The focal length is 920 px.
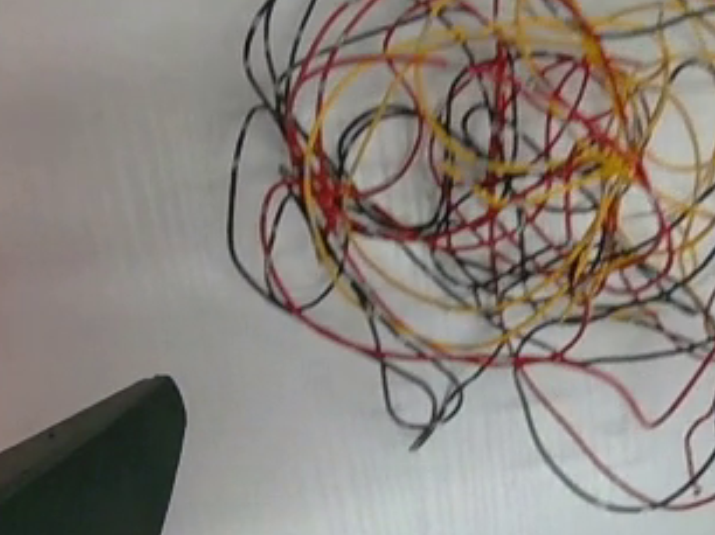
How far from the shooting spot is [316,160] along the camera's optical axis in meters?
0.286

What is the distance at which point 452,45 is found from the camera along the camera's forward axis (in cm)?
29.2

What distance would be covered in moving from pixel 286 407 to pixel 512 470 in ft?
0.264

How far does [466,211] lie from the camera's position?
11.65 inches

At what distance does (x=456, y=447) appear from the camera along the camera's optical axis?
302 mm

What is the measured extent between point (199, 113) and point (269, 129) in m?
0.021

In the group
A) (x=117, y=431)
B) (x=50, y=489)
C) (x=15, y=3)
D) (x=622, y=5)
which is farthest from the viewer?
(x=622, y=5)

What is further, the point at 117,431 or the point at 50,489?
the point at 117,431

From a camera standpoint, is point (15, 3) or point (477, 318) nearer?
point (15, 3)

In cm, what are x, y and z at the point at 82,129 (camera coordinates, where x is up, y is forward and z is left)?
(4.1, 27.9, 8.3)

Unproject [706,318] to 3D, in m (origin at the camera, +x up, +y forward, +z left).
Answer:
(-0.018, 0.310, -0.121)

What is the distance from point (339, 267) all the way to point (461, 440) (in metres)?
0.072

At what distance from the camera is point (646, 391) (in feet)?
1.017

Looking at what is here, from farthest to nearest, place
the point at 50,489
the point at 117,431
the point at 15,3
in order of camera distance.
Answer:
the point at 15,3 → the point at 117,431 → the point at 50,489

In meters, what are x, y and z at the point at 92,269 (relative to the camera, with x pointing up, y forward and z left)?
(-0.001, 0.282, 0.081)

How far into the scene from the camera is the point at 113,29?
27.8 cm

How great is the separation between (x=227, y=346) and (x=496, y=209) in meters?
0.096

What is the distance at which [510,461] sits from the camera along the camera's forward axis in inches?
12.02

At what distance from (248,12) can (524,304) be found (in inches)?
5.01

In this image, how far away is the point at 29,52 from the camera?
275 millimetres

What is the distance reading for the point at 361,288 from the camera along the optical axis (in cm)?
29.3

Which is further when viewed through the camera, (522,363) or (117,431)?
(522,363)
